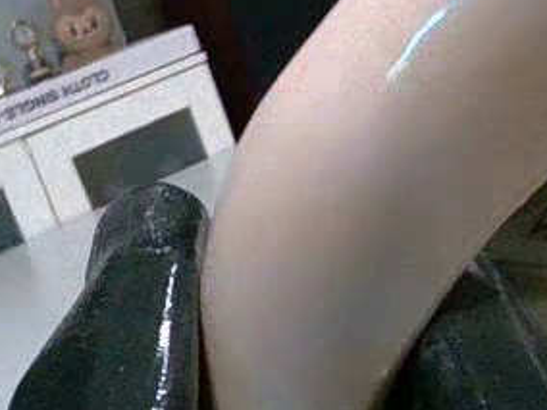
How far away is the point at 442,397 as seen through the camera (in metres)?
0.060

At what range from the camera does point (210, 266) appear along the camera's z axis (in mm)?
67

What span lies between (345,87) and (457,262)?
0.017 meters

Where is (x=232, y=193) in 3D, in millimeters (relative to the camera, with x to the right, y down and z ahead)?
(-4, -1, 67)

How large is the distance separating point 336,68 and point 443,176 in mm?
12

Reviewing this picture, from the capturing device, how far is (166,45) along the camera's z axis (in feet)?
3.725

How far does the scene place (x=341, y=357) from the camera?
6.4 cm

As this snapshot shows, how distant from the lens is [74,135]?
3.461 ft

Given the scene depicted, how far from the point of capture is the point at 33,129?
102.6 centimetres

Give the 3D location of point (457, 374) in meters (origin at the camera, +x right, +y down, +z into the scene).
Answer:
(0.013, 0.012, 0.060)

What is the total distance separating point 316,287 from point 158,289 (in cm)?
1.3

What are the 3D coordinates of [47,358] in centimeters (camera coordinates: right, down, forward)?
(-1.7, 1.2, 5.9)

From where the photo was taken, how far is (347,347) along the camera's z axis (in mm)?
63

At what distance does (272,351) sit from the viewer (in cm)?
6.4

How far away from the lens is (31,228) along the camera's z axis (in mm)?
1033
